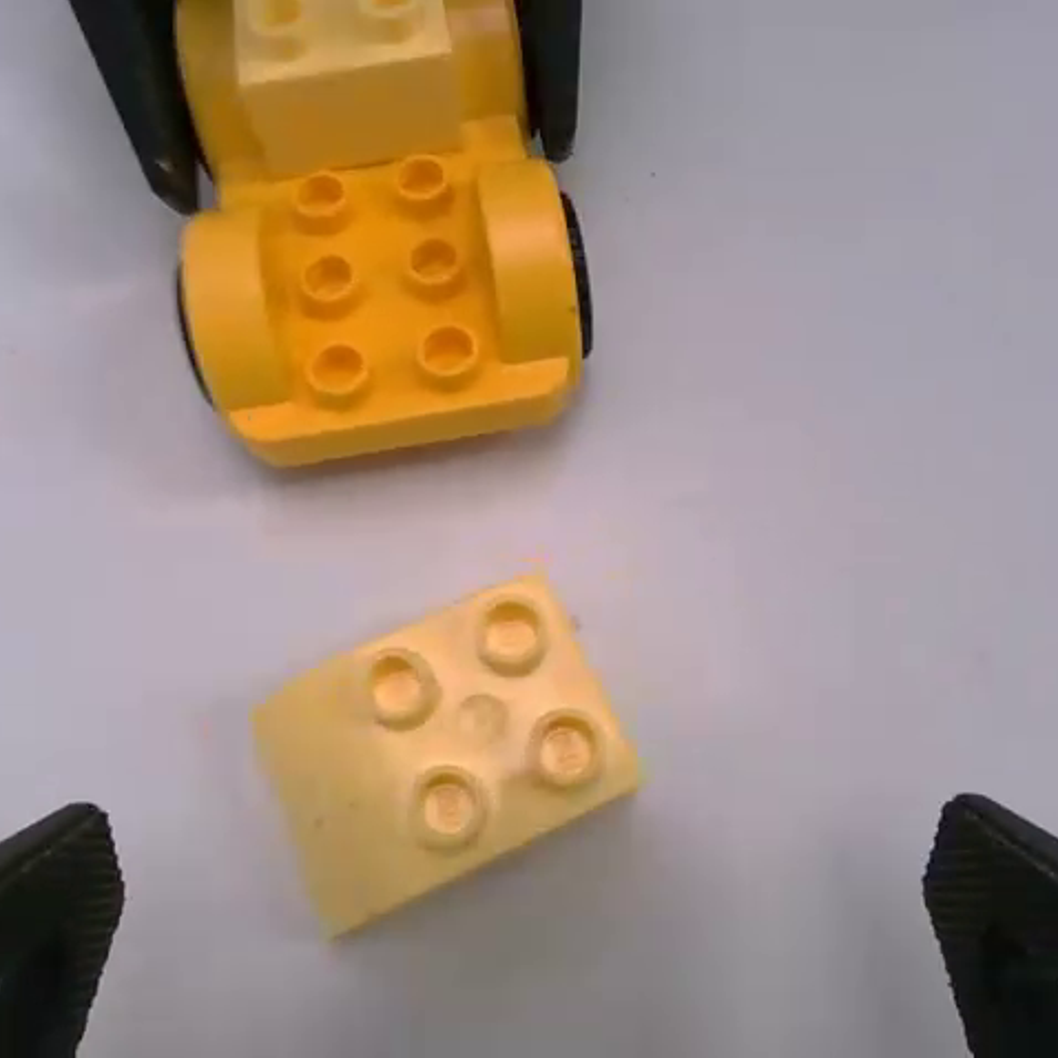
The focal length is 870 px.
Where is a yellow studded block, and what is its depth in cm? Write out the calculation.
Position in the image: (448, 742)
Edge pixels: (288, 820), (591, 674)
Size in the image = sqrt((591 - 288)**2 + (820 - 674)**2) = 336 px
Actual size ~ 4.5 cm
Distance = focal length * actual size / size in the image = 870 * 4.5 / 336 = 11.7 cm
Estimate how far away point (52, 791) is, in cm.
13.0
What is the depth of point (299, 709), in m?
0.117
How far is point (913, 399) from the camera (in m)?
0.147
